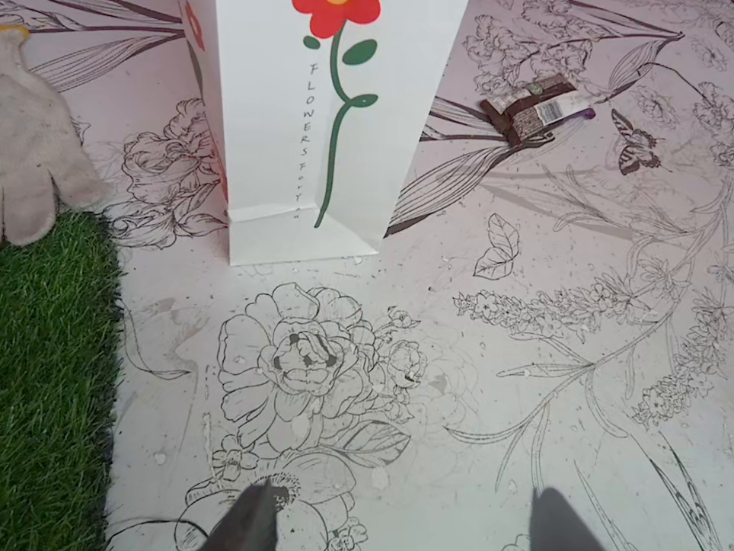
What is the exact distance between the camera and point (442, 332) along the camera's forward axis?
0.38 meters

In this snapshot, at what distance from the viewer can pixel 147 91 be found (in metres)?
0.43

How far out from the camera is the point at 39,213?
340mm

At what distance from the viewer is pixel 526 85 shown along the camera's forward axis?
1.729 ft

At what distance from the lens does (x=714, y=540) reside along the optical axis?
35.2 centimetres

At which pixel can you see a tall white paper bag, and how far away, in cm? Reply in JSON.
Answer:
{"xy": [394, 14], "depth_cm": 22.3}

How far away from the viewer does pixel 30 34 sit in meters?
0.43

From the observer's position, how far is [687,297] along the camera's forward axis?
440mm

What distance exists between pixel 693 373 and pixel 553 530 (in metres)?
0.40

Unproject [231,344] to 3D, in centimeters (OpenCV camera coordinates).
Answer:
(-8.7, 4.0, 34.9)

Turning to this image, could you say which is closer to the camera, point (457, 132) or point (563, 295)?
point (563, 295)

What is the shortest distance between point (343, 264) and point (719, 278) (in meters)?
0.35

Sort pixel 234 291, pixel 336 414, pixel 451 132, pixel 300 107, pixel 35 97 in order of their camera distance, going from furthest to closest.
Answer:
pixel 451 132
pixel 35 97
pixel 234 291
pixel 336 414
pixel 300 107

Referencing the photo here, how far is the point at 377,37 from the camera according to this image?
0.23 m

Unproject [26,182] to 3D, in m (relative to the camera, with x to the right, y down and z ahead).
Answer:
(-0.229, -0.061, 0.359)

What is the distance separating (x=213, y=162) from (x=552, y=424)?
0.31 metres

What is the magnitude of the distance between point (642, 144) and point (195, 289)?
46.3cm

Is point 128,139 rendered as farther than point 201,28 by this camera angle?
Yes
